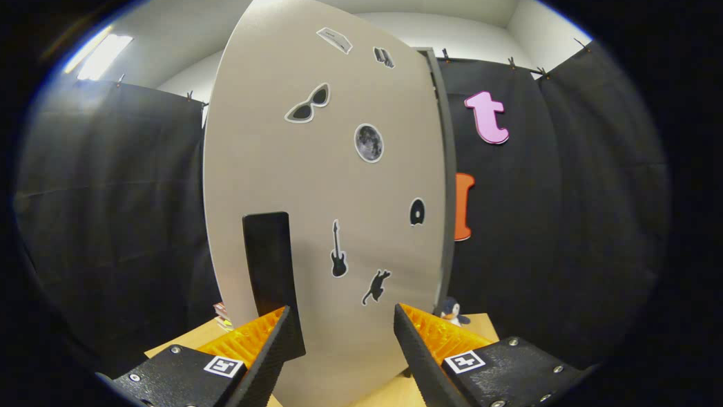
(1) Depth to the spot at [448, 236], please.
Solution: 38.5 cm.
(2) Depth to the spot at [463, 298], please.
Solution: 93.3 cm.
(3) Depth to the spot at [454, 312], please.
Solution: 52.9 cm.
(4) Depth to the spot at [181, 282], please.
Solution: 80.6 cm.
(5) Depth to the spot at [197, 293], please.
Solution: 87.5 cm.
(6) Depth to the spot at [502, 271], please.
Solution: 88.3 cm.
